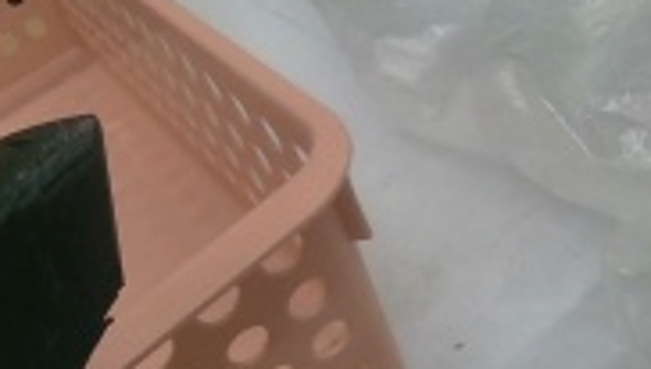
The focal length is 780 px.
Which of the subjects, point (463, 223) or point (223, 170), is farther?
point (223, 170)

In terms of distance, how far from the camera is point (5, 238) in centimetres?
7.9

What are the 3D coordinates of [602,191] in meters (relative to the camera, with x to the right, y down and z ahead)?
(0.080, 0.002, 0.219)

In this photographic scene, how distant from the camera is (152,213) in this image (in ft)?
0.916

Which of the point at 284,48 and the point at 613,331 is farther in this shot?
the point at 284,48

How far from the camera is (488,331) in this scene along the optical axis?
200mm

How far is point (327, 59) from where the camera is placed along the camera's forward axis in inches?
12.36

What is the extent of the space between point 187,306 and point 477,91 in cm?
16.9

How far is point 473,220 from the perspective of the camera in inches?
9.00

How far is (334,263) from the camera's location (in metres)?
0.155

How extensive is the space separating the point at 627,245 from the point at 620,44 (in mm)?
88

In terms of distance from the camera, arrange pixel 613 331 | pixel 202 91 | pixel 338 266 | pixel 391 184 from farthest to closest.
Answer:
pixel 391 184
pixel 202 91
pixel 613 331
pixel 338 266

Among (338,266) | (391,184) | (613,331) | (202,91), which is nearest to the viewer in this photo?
(338,266)

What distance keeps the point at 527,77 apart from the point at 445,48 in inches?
1.56

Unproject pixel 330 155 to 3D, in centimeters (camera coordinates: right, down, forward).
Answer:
(0.1, -0.5, 13.8)

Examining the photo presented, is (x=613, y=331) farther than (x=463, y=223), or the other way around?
(x=463, y=223)

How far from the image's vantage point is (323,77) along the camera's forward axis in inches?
12.03

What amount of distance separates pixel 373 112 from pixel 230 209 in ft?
0.202

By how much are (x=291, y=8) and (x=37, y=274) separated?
281mm

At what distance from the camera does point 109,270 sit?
0.104 meters

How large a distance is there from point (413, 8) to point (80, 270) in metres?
0.246

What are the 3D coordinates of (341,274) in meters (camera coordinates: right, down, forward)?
(0.004, 0.018, 0.159)

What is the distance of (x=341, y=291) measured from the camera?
16.2 centimetres
